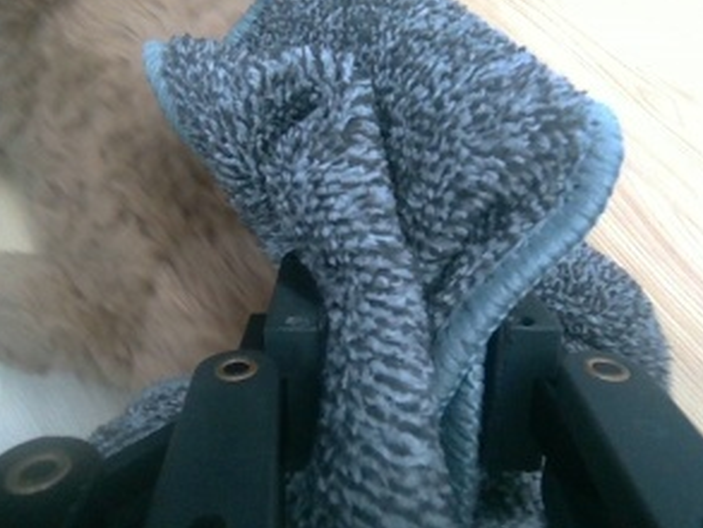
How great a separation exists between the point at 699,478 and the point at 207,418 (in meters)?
0.053

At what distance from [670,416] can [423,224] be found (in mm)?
42

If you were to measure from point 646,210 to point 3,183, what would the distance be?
13.34 inches

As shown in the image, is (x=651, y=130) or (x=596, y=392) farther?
(x=651, y=130)

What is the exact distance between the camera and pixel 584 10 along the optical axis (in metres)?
0.331

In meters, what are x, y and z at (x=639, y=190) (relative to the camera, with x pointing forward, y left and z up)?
(0.278, -0.153, 0.039)

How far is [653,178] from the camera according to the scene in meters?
0.281

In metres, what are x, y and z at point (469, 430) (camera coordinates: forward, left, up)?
(0.082, -0.018, -0.026)

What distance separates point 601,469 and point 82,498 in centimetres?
5.5

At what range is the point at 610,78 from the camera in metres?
0.309

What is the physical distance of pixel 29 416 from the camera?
223 mm

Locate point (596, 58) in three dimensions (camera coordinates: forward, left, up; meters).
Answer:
(0.315, -0.148, 0.125)

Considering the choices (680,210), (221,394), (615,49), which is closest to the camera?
(221,394)

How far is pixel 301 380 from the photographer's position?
0.253 ft

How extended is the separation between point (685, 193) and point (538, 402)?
0.258 meters

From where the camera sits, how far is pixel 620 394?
2.64 inches

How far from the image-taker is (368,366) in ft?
0.244

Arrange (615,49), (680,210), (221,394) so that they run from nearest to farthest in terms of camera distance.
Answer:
(221,394)
(680,210)
(615,49)

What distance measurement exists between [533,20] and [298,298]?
0.316 meters

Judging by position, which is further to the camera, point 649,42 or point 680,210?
point 649,42

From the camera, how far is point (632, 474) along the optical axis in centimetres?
5.4

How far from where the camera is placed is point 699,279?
258 mm

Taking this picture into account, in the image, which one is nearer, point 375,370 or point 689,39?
point 375,370
